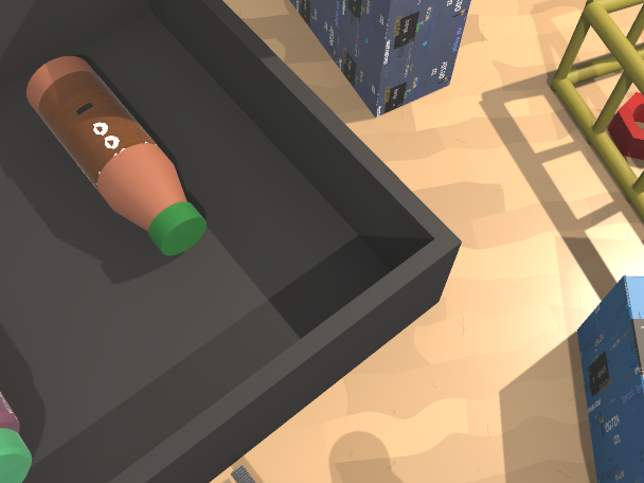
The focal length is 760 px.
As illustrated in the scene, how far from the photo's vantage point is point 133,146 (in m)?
0.434

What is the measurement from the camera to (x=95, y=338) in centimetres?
42.4

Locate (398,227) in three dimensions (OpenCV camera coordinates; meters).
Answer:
(0.041, -0.008, 0.403)

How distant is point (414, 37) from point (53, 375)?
281 millimetres

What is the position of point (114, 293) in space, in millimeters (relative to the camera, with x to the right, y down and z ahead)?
(-118, 30, 437)

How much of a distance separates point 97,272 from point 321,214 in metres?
0.135

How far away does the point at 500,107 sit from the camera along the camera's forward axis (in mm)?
510

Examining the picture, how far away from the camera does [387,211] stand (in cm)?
40.4

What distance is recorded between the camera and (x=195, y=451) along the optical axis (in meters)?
0.335

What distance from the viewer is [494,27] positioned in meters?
0.545

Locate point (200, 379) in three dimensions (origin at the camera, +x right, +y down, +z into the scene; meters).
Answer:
(-0.066, 0.075, 0.414)

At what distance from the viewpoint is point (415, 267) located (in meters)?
0.368

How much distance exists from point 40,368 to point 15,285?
5.4 cm

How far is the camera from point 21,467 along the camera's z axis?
0.362 metres

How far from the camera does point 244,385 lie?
1.113ft
